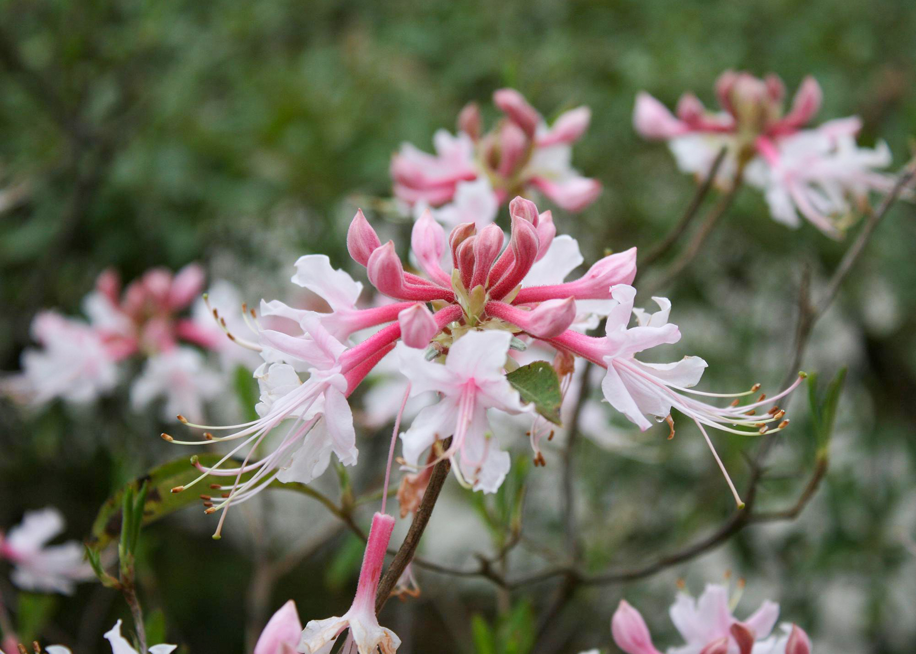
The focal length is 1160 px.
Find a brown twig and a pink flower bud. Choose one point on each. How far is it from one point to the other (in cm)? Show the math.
Brown twig: pixel (414, 530), depth ≈ 18.9 cm
Pink flower bud: pixel (518, 257), depth ≈ 19.6 cm
Gap in the image plane ≈ 4.8 cm
Depth gap = 19.6 - 18.9 = 0.7 cm
Distance = sqrt(gap in the image plane^2 + depth gap^2) = sqrt(4.8^2 + 0.7^2) = 4.9 cm
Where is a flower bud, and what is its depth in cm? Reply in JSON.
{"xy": [428, 242], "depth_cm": 21.2}
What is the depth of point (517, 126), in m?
0.31
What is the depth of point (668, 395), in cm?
20.2
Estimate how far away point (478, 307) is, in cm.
20.1
